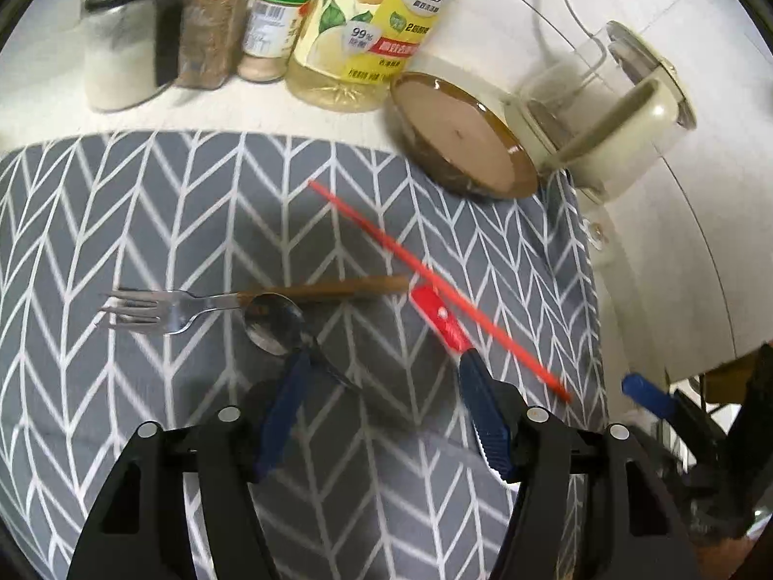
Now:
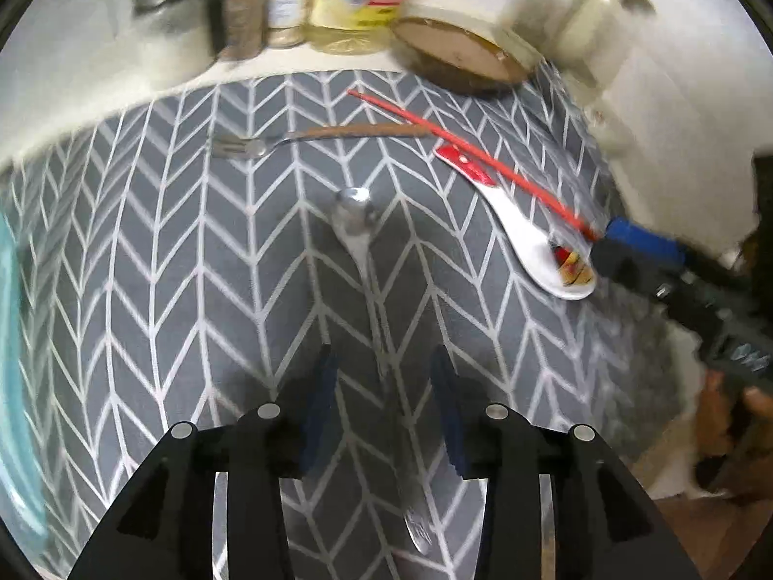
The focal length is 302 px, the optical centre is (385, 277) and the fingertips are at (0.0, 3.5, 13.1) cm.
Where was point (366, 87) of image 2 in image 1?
[340, 172]
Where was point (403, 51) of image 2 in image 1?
[398, 119]
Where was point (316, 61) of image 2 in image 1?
[289, 111]
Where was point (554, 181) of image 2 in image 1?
[535, 323]
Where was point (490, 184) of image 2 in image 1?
[465, 345]
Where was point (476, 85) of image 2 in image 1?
[475, 190]
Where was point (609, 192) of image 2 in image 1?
[587, 325]
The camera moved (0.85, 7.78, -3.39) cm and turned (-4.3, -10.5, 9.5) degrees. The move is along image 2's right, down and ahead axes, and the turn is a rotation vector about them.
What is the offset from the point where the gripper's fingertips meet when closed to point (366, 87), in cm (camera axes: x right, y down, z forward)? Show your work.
Same point in image 1: (340, 172)
Lens distortion: too large to triangulate
Depth ≈ 20.5 cm
Right of the camera ≈ -1.5 cm
Down from the camera ≈ -15.1 cm
Offset = (right, down, depth) − fingertips = (-1.5, -15.1, 20.5) − (0.0, 3.5, 13.1) = (-1.5, -18.6, 7.4) cm
Would the fingertips close on that exact spot? no
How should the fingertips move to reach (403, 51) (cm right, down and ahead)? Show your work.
Same point in image 1: (398, 119)
Lens distortion: too large to triangulate
Depth ≈ 21.5 cm
Right of the camera ≈ 1.7 cm
Down from the camera ≈ -20.3 cm
Offset = (right, down, depth) − fingertips = (1.7, -20.3, 21.5) − (0.0, 3.5, 13.1) = (1.7, -23.8, 8.4) cm
Would the fingertips close on that exact spot? no
